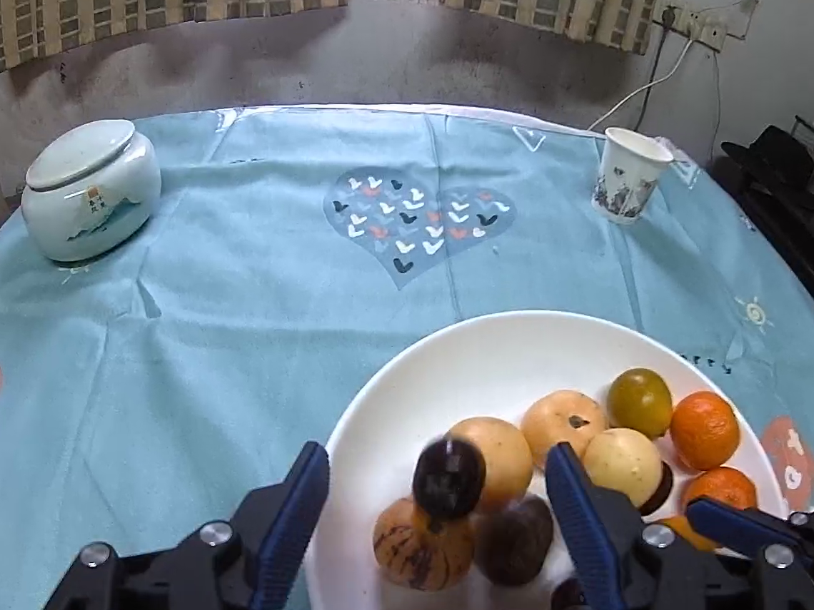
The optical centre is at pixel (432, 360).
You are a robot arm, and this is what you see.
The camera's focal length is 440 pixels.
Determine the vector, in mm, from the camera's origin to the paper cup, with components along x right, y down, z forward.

[188, -146, 369]

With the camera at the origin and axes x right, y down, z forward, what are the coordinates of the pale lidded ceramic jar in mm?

[-256, -104, 241]

